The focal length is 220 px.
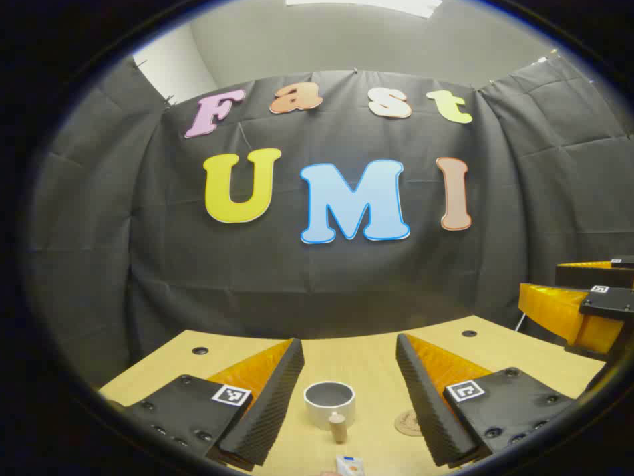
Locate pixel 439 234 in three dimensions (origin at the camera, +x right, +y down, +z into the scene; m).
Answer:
(0.409, -0.014, 0.632)

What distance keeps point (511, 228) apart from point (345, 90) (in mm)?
929

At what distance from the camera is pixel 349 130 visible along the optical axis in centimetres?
67.9

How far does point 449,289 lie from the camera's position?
61.8 centimetres

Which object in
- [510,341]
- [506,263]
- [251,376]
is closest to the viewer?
[251,376]

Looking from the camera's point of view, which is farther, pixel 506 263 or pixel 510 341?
pixel 506 263

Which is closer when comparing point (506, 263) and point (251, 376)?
point (251, 376)

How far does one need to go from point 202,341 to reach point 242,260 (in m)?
0.346

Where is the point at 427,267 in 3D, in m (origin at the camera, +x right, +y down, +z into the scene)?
(0.359, 0.110, 0.629)

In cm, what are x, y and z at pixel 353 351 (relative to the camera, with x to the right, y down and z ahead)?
(9.0, 35.9, 51.0)

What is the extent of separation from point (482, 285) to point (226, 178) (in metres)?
1.041

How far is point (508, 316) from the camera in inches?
21.67

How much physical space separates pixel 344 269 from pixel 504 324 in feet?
2.414

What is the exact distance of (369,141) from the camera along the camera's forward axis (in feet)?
2.191

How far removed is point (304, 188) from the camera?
67.9 cm

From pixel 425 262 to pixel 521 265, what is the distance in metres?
0.435

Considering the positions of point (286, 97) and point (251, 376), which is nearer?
point (251, 376)

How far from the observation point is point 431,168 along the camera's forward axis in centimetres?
64.8

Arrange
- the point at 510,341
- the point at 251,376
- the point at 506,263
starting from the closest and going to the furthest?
the point at 251,376 → the point at 510,341 → the point at 506,263

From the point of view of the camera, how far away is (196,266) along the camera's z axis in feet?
2.309

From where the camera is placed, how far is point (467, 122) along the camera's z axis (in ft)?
2.085

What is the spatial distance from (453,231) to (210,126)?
3.576ft

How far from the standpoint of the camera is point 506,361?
0.272m
